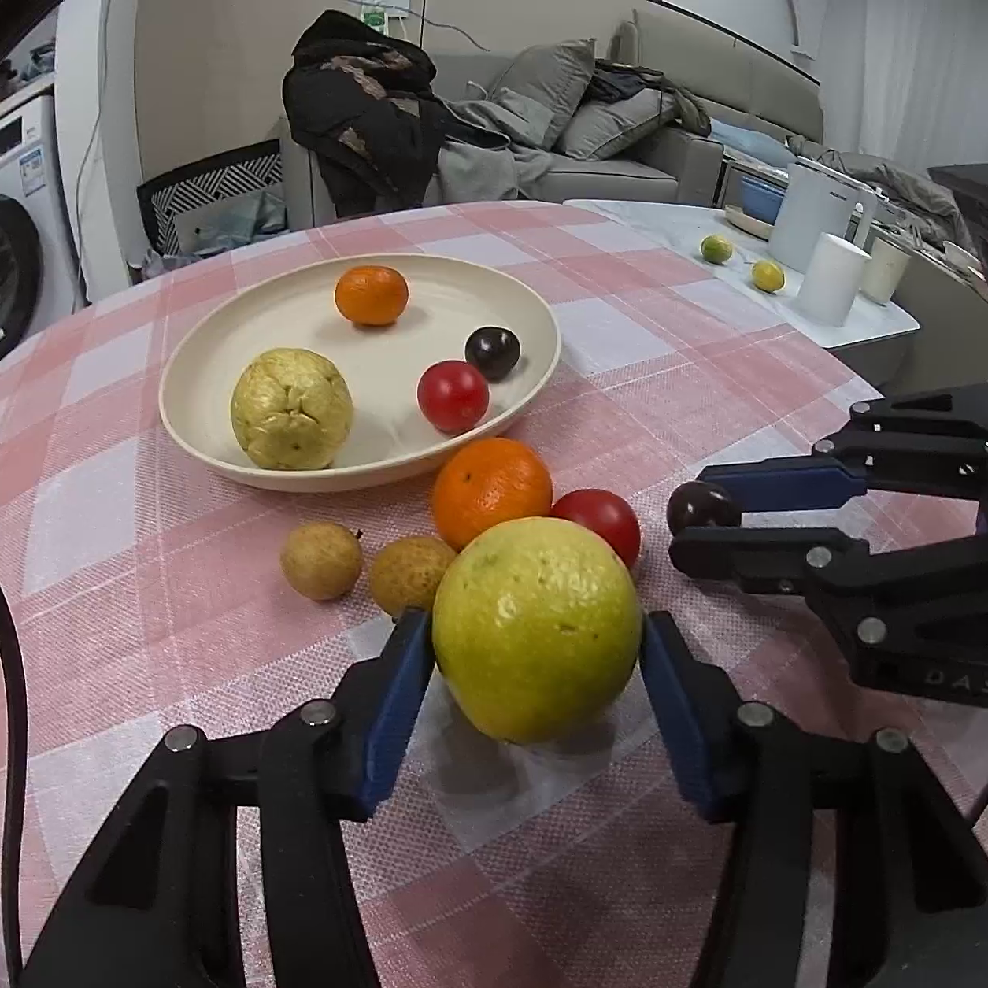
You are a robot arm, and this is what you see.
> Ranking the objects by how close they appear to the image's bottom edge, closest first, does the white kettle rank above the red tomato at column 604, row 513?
no
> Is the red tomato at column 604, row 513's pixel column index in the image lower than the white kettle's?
yes
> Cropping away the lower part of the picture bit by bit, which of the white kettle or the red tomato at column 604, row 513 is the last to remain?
the white kettle
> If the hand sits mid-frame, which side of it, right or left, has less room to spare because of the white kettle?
right
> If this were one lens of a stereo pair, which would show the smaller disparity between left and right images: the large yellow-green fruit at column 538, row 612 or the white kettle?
the white kettle
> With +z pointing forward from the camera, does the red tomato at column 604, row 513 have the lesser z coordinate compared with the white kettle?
yes
